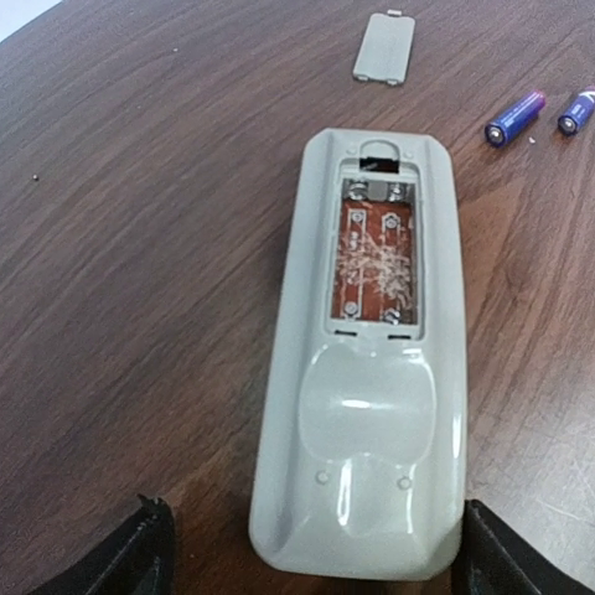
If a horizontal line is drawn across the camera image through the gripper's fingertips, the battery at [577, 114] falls above it.
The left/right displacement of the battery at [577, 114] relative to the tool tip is 11.9 cm right.
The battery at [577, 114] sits 14.8 cm from the camera.
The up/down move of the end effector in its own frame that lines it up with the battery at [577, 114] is 10.6 cm up.
